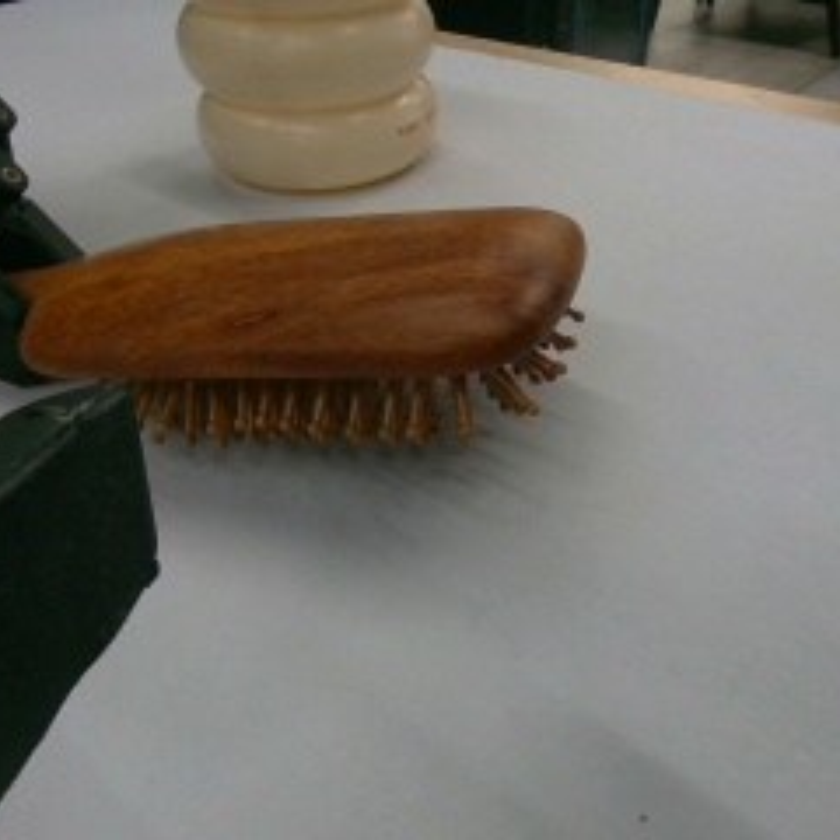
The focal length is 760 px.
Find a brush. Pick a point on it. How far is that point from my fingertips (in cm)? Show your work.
Where the fingertips would meet: at (531, 463), depth ~ 11.2 cm
Brush: at (306, 327), depth ~ 15.9 cm
Ahead = object depth - fingertip depth = 15.9 - 11.2 = 4.7 cm
Right of the fingertips ~ -4.3 cm
Down from the fingertips ~ -2.6 cm
Total distance = sqrt(ahead**2 + right**2 + down**2) = sqrt(4.7**2 + (-4.3)**2 + (-2.6)**2) = 6.9 cm
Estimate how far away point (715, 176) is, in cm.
32.4
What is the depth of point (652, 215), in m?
0.295
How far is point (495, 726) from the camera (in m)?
0.137
